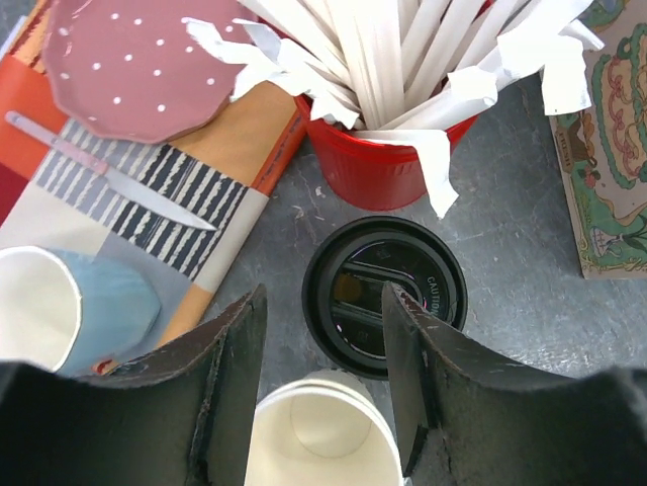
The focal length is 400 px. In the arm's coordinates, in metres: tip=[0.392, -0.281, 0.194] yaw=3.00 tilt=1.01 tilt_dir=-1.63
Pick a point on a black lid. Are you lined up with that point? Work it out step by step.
Black lid: at (376, 250)
Going straight down, the gripper lands at: (342, 293)
Error right in the picture ~ 0.018 m
Error up in the picture ~ 0.022 m
Picture right, in the arm's axes = (cos(yaw), sin(yaw)) = (cos(3.00), sin(3.00)) = (-0.990, 0.141)
Picture up, in the arm's axes = (-sin(yaw), cos(yaw)) = (-0.141, -0.990)
Move = error right * picture right + error up * picture up = 0.018 * (-0.990, 0.141) + 0.022 * (-0.141, -0.990) = (-0.021, -0.019) m
New position = tip + move = (0.392, -0.281) + (-0.021, -0.019) = (0.371, -0.300) m
Distance to move = sqrt((-0.021)**2 + (-0.019)**2) = 0.028 m
Lined up (within 0.02 m)? 0.028 >= 0.02, so no
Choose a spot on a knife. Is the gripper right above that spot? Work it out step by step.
Knife: at (119, 182)
Going straight down, the gripper lands at: (342, 293)
Error right in the picture ~ -0.211 m
Error up in the picture ~ 0.100 m
Picture right, in the arm's axes = (cos(yaw), sin(yaw)) = (cos(3.00), sin(3.00)) = (-0.990, 0.141)
Picture up, in the arm's axes = (-sin(yaw), cos(yaw)) = (-0.141, -0.990)
Move = error right * picture right + error up * picture up = -0.211 * (-0.990, 0.141) + 0.100 * (-0.141, -0.990) = (0.195, -0.129) m
New position = tip + move = (0.392, -0.281) + (0.195, -0.129) = (0.587, -0.410) m
Distance to move = sqrt(0.195**2 + (-0.129)**2) = 0.234 m
Lined up (within 0.02 m)? 0.234 >= 0.02, so no
